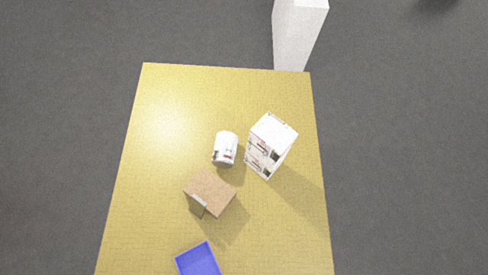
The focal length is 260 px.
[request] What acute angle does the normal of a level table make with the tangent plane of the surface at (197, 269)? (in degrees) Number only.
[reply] 90
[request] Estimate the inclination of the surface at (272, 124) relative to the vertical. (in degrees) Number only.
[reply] 90
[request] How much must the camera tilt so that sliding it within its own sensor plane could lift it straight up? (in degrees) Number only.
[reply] 64
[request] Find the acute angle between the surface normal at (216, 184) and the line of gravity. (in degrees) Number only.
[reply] 0
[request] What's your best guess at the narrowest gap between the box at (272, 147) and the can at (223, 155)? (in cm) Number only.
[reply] 3
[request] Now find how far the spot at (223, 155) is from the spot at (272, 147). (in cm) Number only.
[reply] 21
